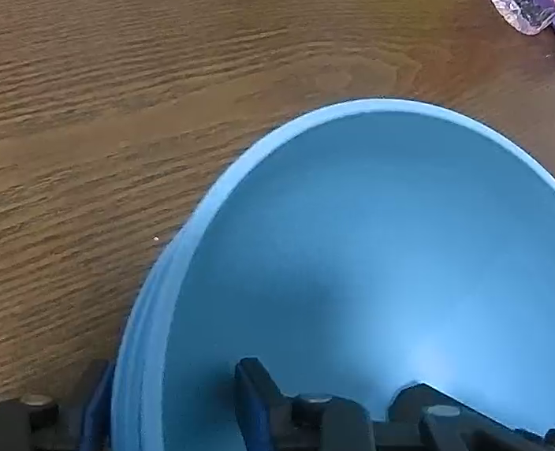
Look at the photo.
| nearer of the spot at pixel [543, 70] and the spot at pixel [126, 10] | The spot at pixel [126, 10]. |
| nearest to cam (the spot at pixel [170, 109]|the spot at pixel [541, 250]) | The spot at pixel [541, 250]. |
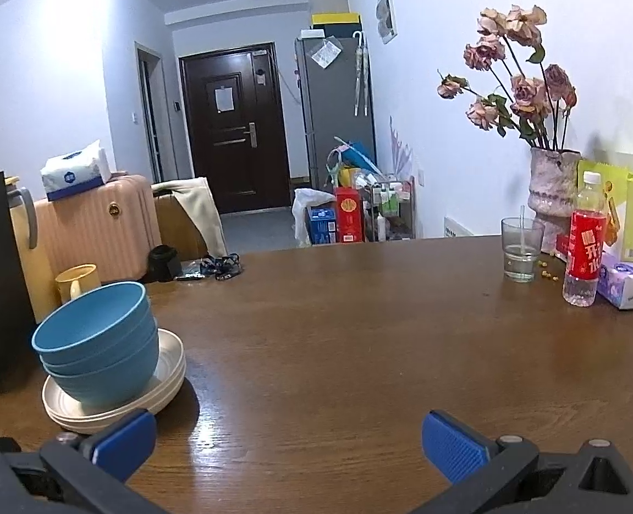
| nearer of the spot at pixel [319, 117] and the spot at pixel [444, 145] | The spot at pixel [444, 145]. |
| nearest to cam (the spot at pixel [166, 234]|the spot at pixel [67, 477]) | The spot at pixel [67, 477]. |
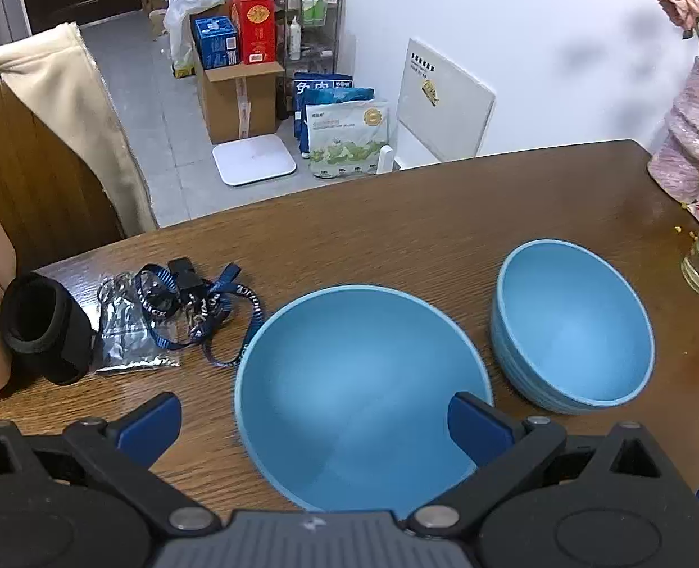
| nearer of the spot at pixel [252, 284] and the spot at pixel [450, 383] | The spot at pixel [450, 383]. |
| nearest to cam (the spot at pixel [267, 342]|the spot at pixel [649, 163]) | The spot at pixel [267, 342]. |
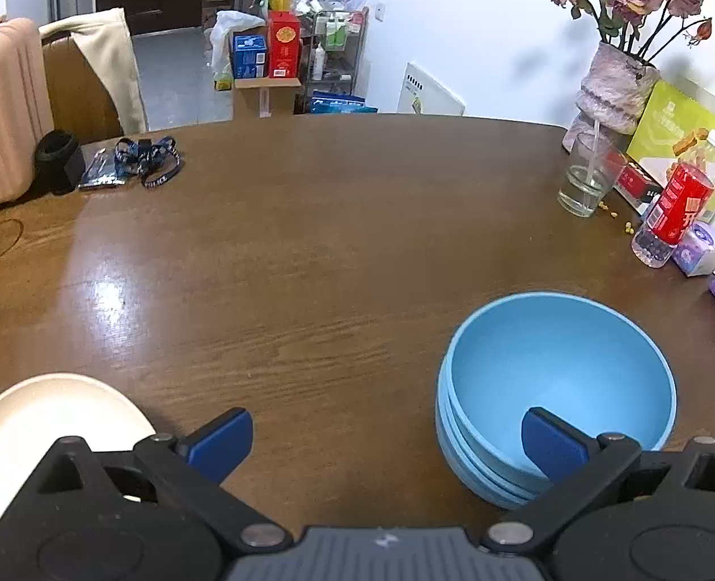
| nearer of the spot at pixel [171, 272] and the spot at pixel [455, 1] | The spot at pixel [171, 272]. |
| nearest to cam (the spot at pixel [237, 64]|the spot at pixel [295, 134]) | The spot at pixel [295, 134]. |
